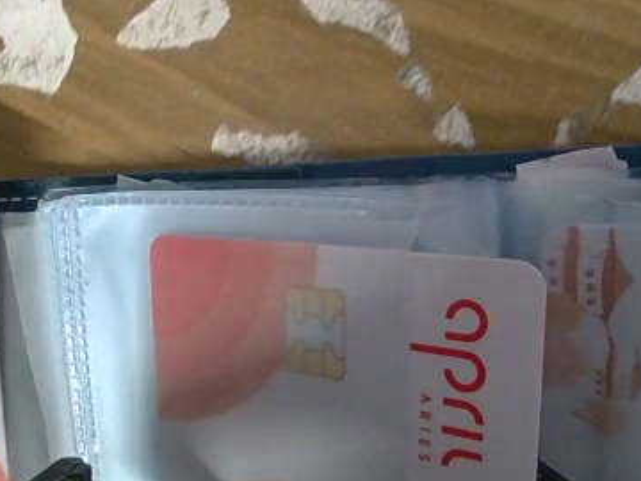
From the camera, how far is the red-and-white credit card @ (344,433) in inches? The distance between the lens and the red-and-white credit card @ (344,433) is 3.4 inches.
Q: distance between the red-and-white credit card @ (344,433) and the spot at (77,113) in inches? distance from the red-and-white credit card @ (344,433) to the spot at (77,113) is roughly 2.6 inches
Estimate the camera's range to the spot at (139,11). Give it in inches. Along the camera's viewing axis, the spot at (139,11) is 4.1 inches out.
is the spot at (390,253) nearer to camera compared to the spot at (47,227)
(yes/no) Yes.
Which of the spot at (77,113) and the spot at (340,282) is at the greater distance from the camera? Comparing how far the spot at (77,113) and the spot at (340,282) are from the camera, the farther is the spot at (77,113).
